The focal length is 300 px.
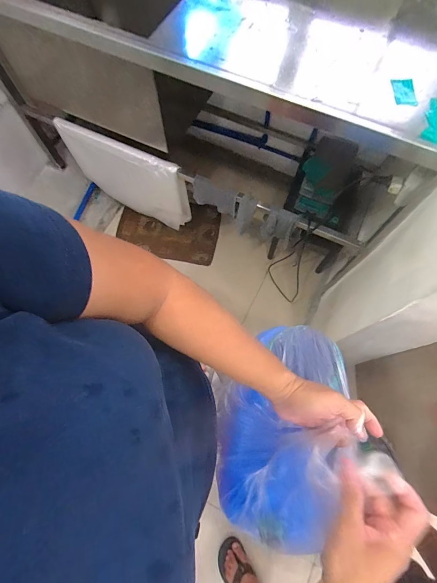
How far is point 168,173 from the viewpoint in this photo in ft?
3.566

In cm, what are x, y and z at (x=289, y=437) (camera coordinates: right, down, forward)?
(10.4, 21.3, 44.5)

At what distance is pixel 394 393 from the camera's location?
103.0cm

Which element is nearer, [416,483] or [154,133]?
[416,483]

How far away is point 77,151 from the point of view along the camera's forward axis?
1235 millimetres

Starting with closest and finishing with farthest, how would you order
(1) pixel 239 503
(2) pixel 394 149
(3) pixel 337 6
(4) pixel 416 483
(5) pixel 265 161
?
(1) pixel 239 503, (3) pixel 337 6, (4) pixel 416 483, (2) pixel 394 149, (5) pixel 265 161

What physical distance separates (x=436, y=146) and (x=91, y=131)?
3.419 ft

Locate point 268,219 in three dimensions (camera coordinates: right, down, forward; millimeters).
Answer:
(173, -250, 1063)

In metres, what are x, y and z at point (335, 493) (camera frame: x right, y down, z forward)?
(0.134, 0.231, 0.349)

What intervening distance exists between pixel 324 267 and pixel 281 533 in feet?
3.996

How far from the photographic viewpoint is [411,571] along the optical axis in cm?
43.3

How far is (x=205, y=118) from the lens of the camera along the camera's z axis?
1427mm

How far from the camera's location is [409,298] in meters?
0.584

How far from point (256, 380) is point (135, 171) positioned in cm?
103.8

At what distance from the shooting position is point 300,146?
1.449m

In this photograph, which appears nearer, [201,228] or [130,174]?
[130,174]

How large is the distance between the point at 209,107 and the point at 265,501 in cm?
144.6

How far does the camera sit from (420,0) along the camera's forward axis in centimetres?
78.9

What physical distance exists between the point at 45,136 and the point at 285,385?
1407 millimetres

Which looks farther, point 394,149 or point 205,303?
point 394,149

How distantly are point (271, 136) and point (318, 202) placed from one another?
415mm

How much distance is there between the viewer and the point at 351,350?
0.906 metres

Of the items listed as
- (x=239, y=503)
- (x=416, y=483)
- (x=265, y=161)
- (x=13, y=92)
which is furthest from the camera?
(x=265, y=161)
